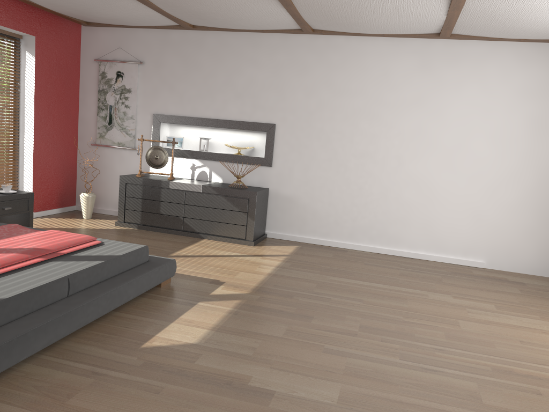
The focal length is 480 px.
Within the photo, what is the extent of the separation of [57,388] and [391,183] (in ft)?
13.5

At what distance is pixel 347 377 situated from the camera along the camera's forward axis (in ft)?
8.15

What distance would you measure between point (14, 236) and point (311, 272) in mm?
2460

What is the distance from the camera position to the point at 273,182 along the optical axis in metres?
5.72

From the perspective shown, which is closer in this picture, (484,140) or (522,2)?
(522,2)

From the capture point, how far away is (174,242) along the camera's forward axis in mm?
5103

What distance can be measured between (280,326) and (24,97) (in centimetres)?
435

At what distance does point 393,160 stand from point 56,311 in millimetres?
3914

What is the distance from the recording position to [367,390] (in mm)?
2366

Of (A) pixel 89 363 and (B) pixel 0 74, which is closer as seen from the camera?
(A) pixel 89 363

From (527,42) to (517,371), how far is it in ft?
11.8

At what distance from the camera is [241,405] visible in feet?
7.02

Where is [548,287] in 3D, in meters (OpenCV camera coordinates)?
(2.67, 0.80, 4.64)

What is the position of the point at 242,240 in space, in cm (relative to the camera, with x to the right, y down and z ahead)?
(-36, 38, 529)

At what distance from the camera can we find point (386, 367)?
8.65 ft

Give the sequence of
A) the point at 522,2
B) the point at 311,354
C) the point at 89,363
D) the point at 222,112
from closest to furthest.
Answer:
1. the point at 89,363
2. the point at 311,354
3. the point at 522,2
4. the point at 222,112

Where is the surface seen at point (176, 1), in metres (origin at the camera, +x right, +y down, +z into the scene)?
(-0.90, -1.87, 4.36)

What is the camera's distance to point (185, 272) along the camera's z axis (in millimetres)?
4075

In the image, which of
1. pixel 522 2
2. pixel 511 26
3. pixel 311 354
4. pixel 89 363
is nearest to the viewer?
pixel 89 363

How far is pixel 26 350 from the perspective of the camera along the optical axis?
2.26 metres

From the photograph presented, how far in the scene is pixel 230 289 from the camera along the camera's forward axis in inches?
146

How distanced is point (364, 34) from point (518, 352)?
342 centimetres

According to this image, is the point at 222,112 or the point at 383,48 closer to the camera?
the point at 383,48
